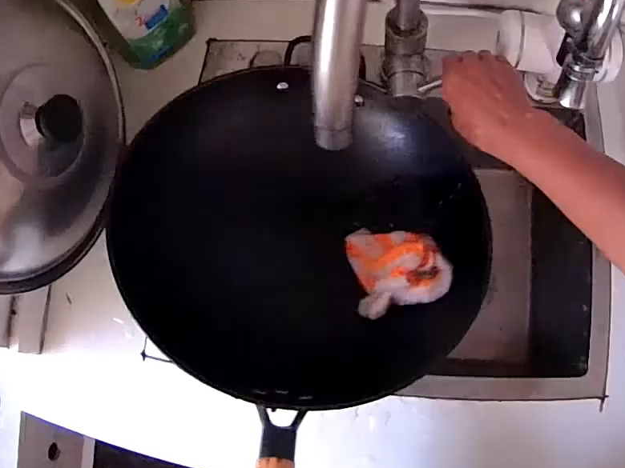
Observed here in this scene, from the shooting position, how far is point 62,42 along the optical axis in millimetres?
455

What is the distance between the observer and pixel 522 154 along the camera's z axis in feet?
1.16

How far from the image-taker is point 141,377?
51.4 centimetres

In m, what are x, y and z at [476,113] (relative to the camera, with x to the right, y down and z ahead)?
(0.136, -0.096, 0.381)

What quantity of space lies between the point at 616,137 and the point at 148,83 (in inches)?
23.03

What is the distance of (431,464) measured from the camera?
1.488ft

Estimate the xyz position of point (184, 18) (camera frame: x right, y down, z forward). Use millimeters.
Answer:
(-163, -268, 567)

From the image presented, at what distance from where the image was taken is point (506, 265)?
2.166 ft

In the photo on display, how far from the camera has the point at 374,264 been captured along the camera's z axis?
1.717 ft

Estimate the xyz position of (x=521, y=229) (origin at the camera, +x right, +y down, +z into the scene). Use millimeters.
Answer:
(301, 1, 671)

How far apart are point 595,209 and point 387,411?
28.2 centimetres

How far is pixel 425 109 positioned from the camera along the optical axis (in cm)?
49.8

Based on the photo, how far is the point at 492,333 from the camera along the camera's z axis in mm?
632

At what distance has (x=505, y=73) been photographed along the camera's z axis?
1.272 ft

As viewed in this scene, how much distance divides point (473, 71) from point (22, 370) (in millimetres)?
609

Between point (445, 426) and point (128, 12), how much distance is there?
22.16 inches
